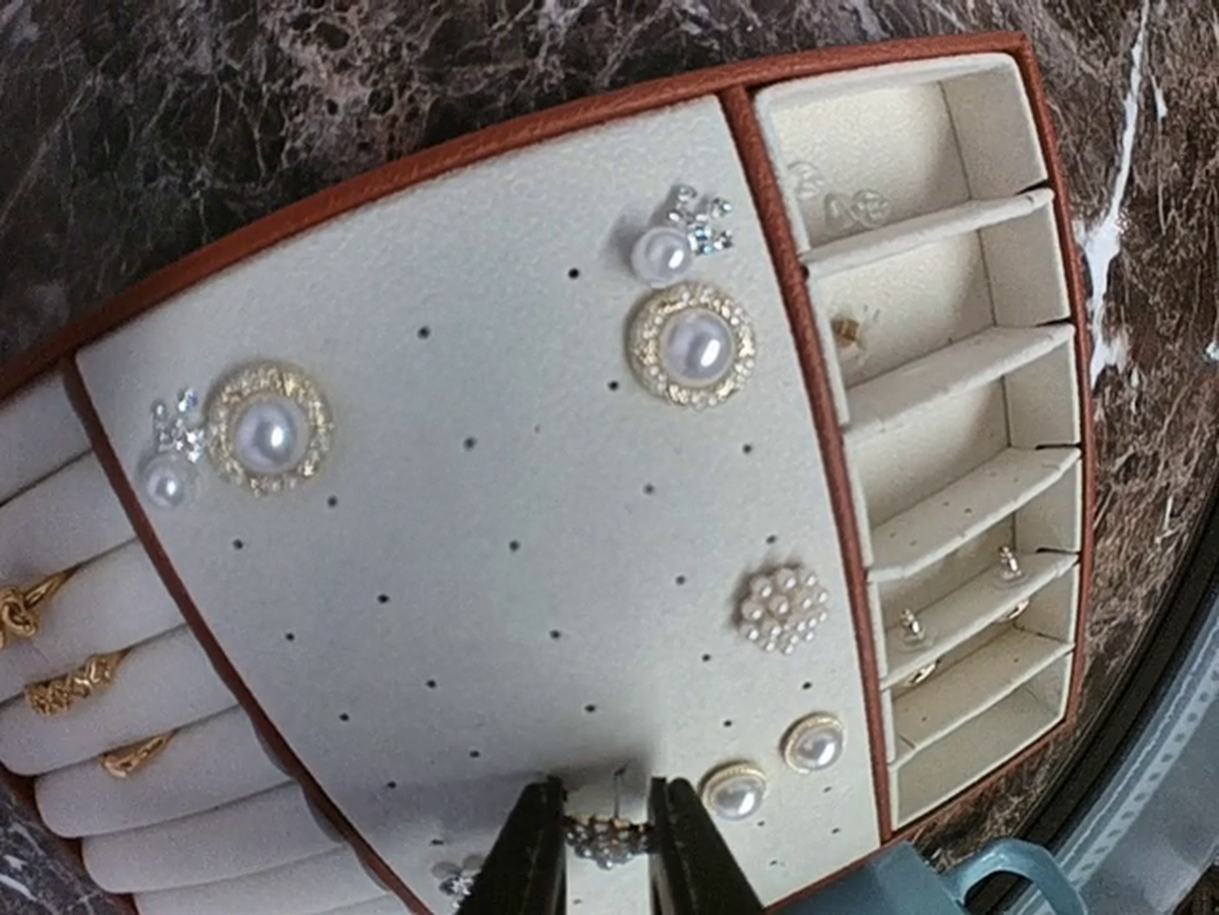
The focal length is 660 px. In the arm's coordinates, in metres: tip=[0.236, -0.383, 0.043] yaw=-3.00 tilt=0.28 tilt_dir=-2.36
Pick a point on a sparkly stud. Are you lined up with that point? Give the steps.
Sparkly stud: pixel (692, 344)
Going straight down, the gripper lands at: (603, 790)
Offset right in the picture: about 0.012 m
Offset up in the picture: about 0.070 m
Picture right, in the arm's axes = (cos(yaw), sin(yaw)) = (cos(-3.00), sin(-3.00)) = (-0.990, -0.141)
Picture up, in the arm's axes = (-sin(yaw), cos(yaw)) = (0.141, -0.990)
Move = offset right * picture right + offset up * picture up = 0.012 * (-0.990, -0.141) + 0.070 * (0.141, -0.990) = (-0.002, -0.071) m
New position = tip + move = (0.236, -0.383) + (-0.002, -0.071) = (0.234, -0.454) m
Length of the move = sqrt((-0.002)^2 + (-0.071)^2) = 0.071 m
Lined up (within 0.02 m)? 0.071 >= 0.02, so no
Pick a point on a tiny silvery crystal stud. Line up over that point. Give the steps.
Tiny silvery crystal stud: pixel (667, 248)
Going straight down, the gripper lands at: (603, 790)
Offset right in the picture: about 0.009 m
Offset up in the picture: about 0.082 m
Picture right, in the arm's axes = (cos(yaw), sin(yaw)) = (cos(-3.00), sin(-3.00)) = (-0.990, -0.141)
Picture up, in the arm's axes = (-sin(yaw), cos(yaw)) = (0.141, -0.990)
Move = offset right * picture right + offset up * picture up = 0.009 * (-0.990, -0.141) + 0.082 * (0.141, -0.990) = (0.003, -0.082) m
New position = tip + move = (0.236, -0.383) + (0.003, -0.082) = (0.239, -0.465) m
Length of the move = sqrt(0.003^2 + (-0.082)^2) = 0.082 m
Lined up to begin with (within 0.02 m)? 0.082 >= 0.02, so no
